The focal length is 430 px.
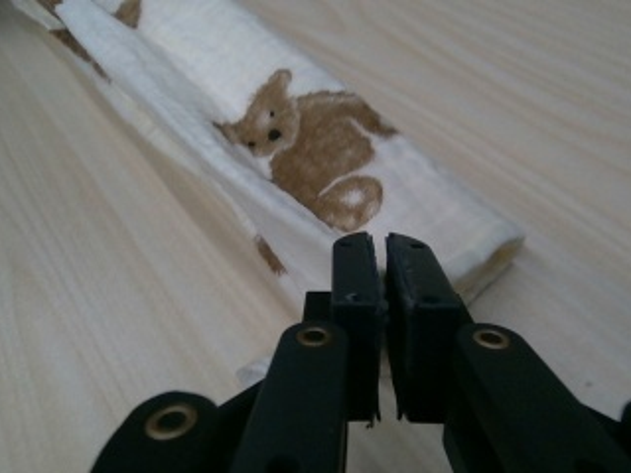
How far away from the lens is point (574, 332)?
0.389 feet

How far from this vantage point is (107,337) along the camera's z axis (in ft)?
0.46

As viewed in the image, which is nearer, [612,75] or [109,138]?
[612,75]

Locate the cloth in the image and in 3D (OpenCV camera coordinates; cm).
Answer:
[411,186], at (2.7, -1.4, 12.0)

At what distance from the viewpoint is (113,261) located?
0.16 metres

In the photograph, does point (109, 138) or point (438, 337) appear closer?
point (438, 337)

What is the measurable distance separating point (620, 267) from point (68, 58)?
0.859 feet

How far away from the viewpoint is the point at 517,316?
0.405ft

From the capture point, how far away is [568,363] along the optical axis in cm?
11.5

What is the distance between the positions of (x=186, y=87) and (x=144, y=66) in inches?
0.95

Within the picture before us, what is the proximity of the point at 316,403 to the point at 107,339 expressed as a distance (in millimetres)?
108

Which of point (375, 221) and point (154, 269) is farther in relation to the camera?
point (154, 269)

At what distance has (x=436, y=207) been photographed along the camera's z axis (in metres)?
0.11

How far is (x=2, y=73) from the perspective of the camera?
0.745ft

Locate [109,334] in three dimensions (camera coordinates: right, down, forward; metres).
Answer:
(-0.067, 0.032, 0.141)

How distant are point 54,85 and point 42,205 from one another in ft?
0.25

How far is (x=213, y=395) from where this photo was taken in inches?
4.87

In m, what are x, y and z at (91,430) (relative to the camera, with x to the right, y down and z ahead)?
(-0.065, 0.057, 0.127)
